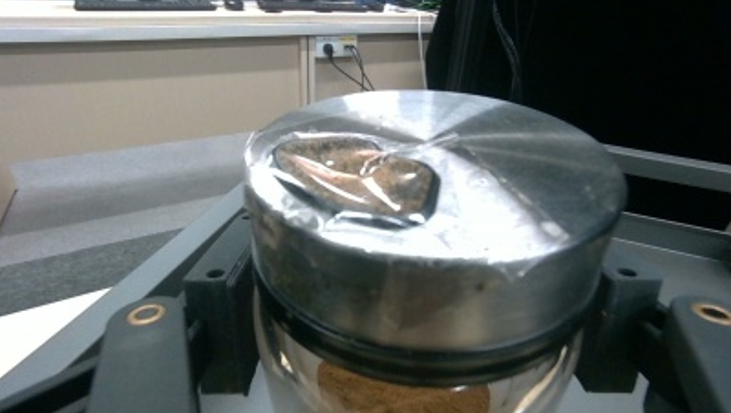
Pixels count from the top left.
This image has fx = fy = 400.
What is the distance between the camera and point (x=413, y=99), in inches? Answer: 3.7 in
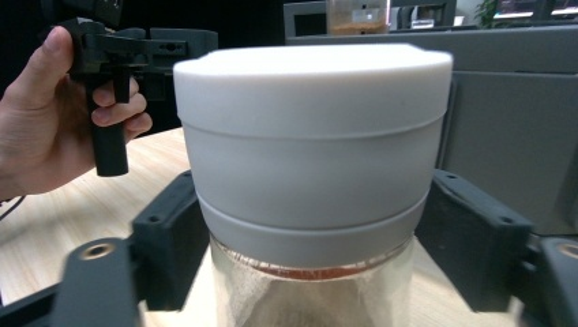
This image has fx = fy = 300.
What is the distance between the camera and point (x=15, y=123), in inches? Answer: 8.4 in
